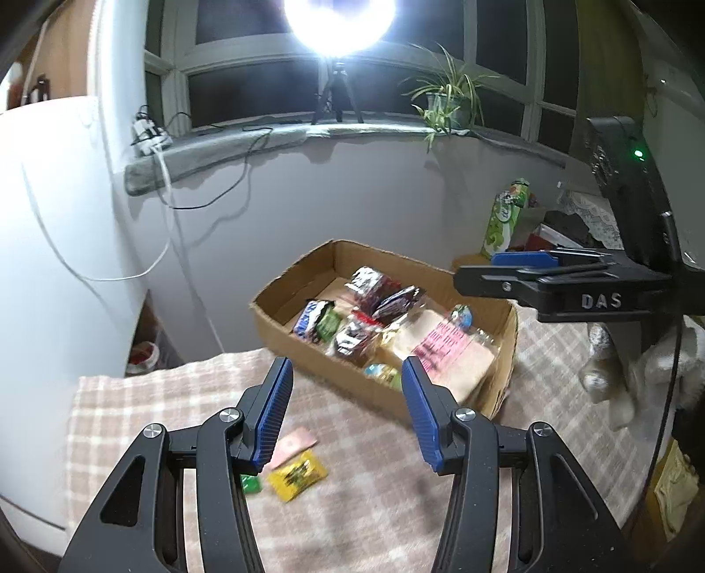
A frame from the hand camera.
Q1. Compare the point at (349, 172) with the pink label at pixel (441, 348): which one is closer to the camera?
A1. Pretty sure it's the pink label at pixel (441, 348).

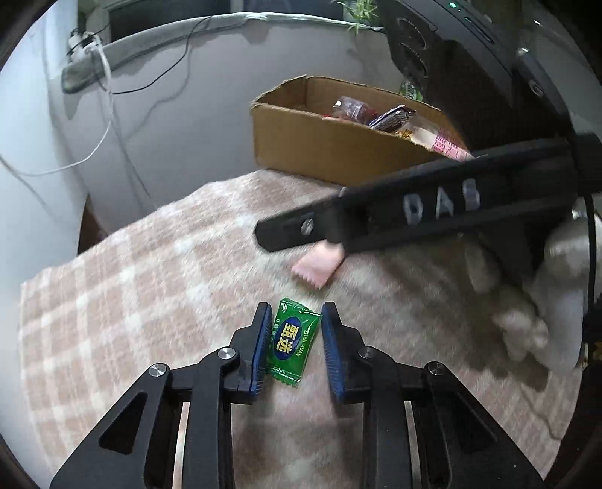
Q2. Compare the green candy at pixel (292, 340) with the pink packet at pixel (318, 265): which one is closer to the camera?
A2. Pretty sure it's the green candy.

